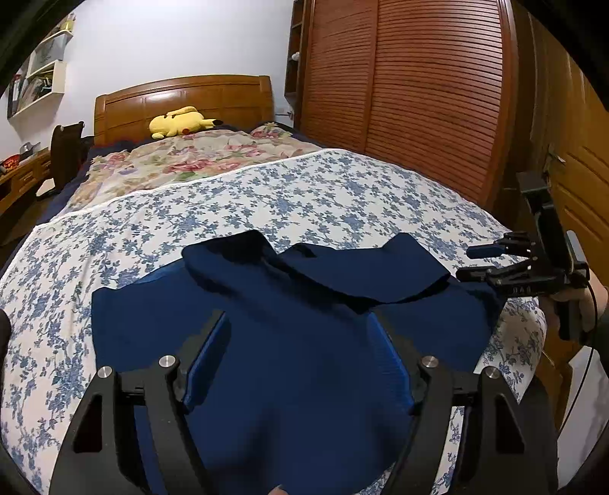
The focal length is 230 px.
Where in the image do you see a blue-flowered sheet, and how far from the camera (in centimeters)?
(304,190), 62.4 centimeters

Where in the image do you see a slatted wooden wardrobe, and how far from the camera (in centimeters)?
(418, 95), 70.7 centimeters

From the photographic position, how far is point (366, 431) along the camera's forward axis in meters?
0.152

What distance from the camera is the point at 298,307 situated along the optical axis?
251mm

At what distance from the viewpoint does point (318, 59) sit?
1.156 m

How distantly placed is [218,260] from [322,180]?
481mm

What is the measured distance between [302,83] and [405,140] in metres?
0.986

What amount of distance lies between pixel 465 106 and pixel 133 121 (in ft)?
6.387

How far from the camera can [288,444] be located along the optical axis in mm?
145

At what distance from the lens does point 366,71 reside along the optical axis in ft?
2.909

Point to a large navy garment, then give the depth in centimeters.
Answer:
[289, 365], 20.7 centimeters

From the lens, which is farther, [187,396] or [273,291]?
[273,291]

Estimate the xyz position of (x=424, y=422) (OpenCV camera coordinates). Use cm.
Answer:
(3.9, 5.1, 5.1)

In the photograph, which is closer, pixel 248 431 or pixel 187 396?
pixel 187 396

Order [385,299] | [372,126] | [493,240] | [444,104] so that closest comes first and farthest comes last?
1. [385,299]
2. [493,240]
3. [444,104]
4. [372,126]

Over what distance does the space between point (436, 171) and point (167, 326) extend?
0.978m

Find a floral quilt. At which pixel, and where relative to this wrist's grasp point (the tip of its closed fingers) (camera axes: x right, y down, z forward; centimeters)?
(198,152), offset (-52.2, -58.8, 94.4)

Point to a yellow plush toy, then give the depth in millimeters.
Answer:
(178, 122), 1246 millimeters

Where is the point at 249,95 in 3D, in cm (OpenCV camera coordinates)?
(-38.4, -129.9, 154.0)

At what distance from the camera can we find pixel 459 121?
602 millimetres

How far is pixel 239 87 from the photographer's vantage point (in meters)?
1.476

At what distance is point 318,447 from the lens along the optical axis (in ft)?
0.469
